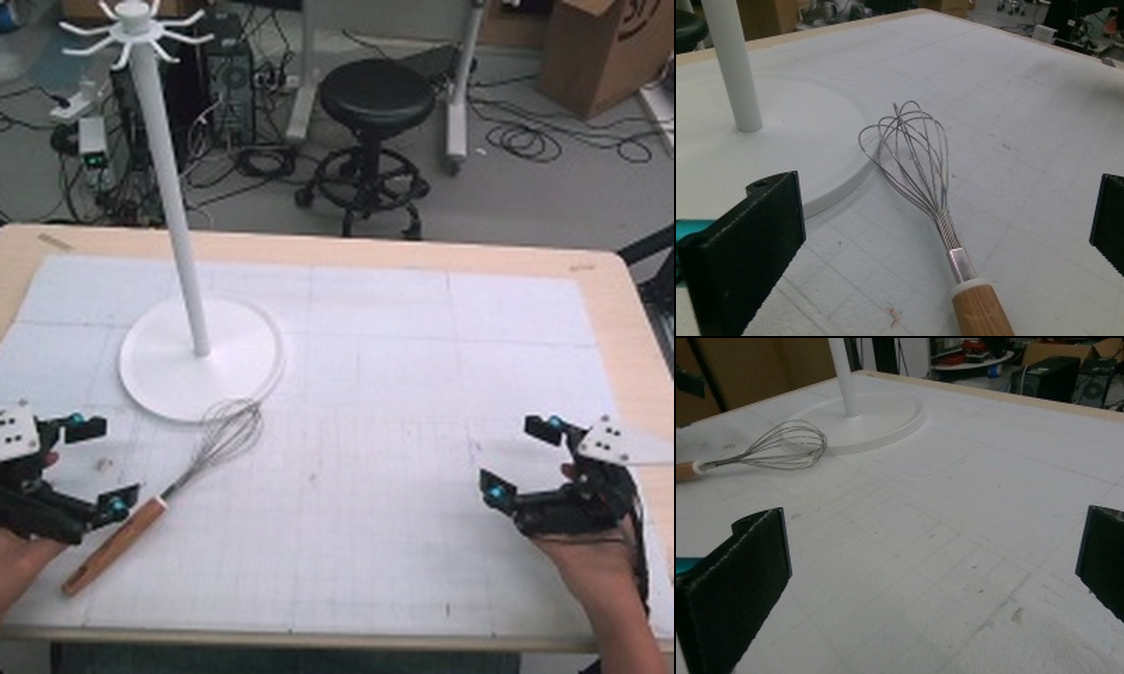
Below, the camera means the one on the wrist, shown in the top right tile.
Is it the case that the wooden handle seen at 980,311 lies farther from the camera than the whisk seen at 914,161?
No.
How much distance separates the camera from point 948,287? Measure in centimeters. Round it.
~17 centimeters.
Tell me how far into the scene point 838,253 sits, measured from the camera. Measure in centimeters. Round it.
~18 centimeters.
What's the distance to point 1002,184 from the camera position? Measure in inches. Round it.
~9 inches.
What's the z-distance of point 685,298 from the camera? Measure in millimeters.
~141 millimeters.
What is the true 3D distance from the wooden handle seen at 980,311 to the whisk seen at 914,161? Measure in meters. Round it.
~0.14 meters.
